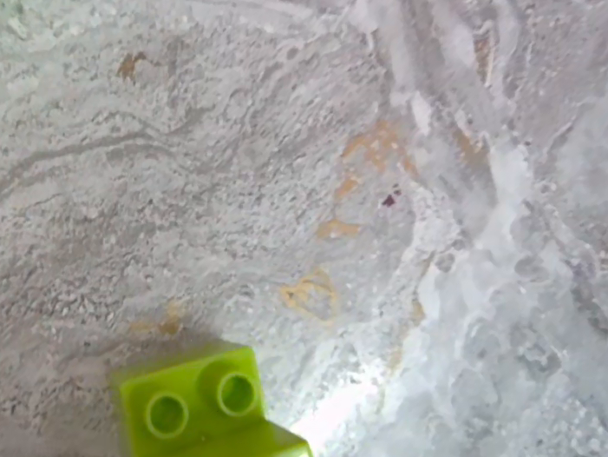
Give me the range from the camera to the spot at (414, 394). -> 177 mm
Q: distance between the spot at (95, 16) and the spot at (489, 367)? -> 144 mm
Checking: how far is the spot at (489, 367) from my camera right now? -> 189 mm
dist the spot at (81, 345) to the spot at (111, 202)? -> 35 mm
